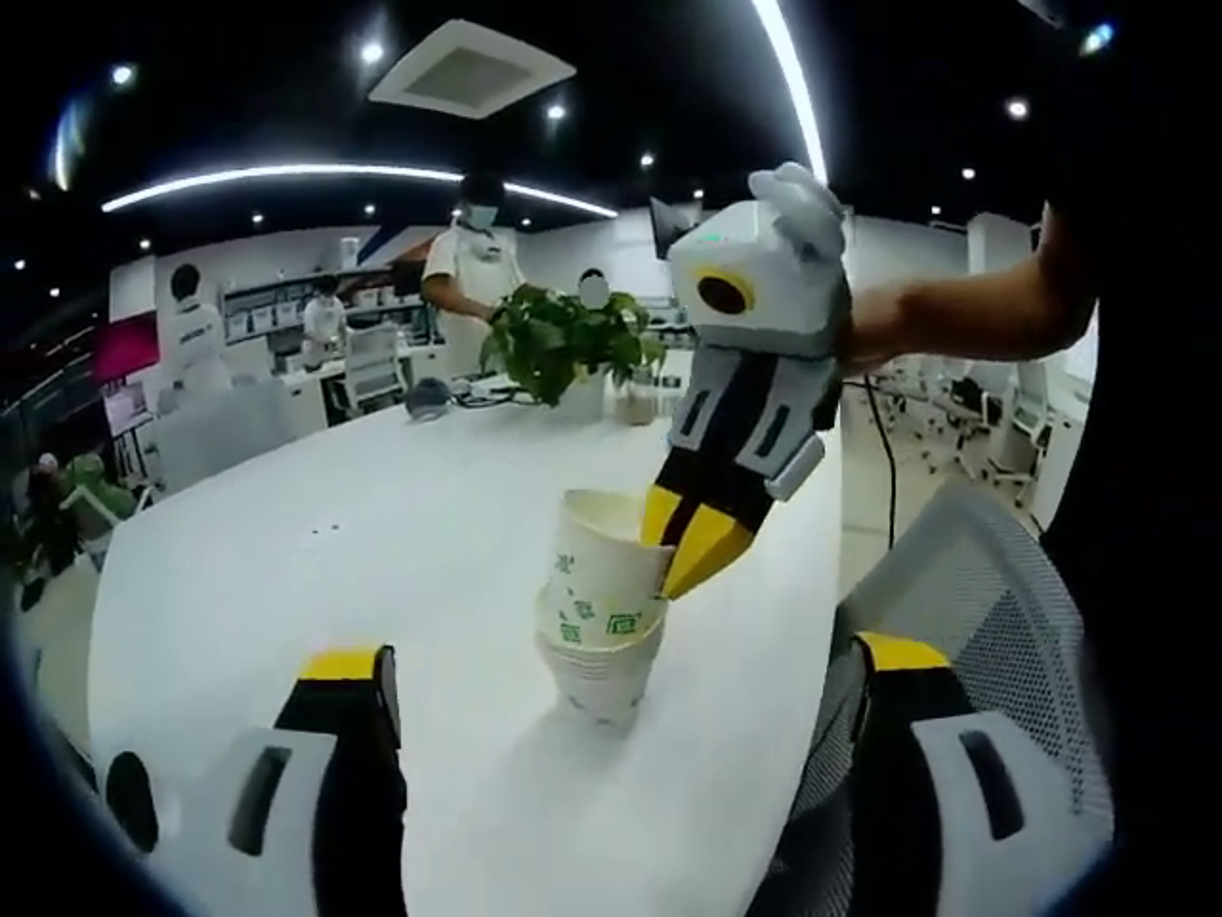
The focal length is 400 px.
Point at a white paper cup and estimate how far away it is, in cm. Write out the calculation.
Location: (600, 600)
Edges: (552, 562), (661, 581)
Apparent size = √((661 − 552)² + (581 − 562)²) = 111 px
Real size ≈ 5.4 cm
Distance from the camera = focal length × real size ÷ apparent size = 400 × 5.4 ÷ 111 = 19.5 cm
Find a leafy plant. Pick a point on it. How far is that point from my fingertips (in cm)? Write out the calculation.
Where the fingertips would meet: at (613, 613), depth ≈ 12.4 cm
Leafy plant: at (548, 339), depth ≈ 74.6 cm
Ahead = object depth − fingertip depth = 74.6 − 12.4 = 62.2 cm
Right of the fingertips ≈ -13.6 cm
Down from the fingertips ≈ -27.8 cm
Straight-line distance = √(ahead² + right² + down²) = √(62.2² + (-13.6)² + (-27.8)²) = 69.5 cm
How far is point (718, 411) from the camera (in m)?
0.20
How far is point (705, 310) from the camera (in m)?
0.18
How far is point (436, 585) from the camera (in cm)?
37.8
